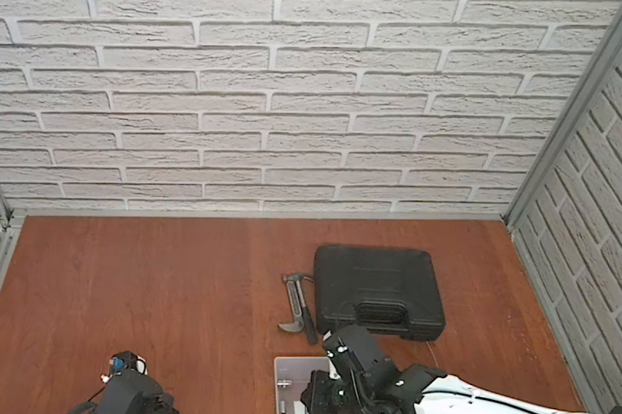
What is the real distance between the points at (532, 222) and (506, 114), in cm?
28.5
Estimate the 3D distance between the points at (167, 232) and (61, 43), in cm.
43.5
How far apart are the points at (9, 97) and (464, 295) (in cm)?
99.2
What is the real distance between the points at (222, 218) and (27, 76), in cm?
50.1
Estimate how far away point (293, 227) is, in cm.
122.2
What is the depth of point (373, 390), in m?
0.684
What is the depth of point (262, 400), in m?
0.950
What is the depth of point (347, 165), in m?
1.169
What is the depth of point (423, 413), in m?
0.606
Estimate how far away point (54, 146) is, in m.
1.129
